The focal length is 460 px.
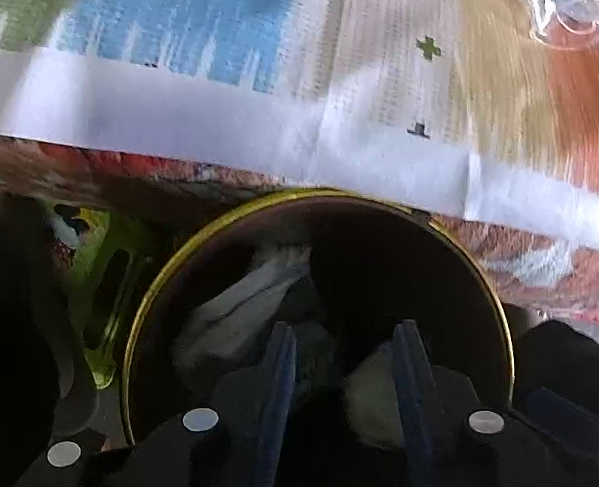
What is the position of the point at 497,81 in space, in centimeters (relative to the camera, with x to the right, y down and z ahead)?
(12.4, -10.3, 25.6)

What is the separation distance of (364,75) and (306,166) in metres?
0.06

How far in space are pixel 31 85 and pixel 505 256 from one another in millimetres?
317

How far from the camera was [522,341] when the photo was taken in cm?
41.8

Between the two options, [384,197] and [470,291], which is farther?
[470,291]

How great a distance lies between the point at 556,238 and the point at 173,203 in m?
0.26

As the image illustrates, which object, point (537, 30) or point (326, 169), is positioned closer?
point (326, 169)

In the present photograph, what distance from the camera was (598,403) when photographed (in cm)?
30.5

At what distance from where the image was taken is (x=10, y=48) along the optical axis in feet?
0.62

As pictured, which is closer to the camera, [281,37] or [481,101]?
[281,37]

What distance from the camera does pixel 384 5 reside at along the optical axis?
0.24 meters

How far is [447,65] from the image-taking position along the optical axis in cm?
24.6

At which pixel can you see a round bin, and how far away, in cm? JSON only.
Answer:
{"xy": [501, 323], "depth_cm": 27.5}

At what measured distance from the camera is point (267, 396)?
9.2 cm

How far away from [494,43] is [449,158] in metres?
0.10

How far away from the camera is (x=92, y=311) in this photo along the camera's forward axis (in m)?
0.51

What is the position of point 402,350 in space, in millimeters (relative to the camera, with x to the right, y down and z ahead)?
(24, 26, 105)

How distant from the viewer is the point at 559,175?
0.26m
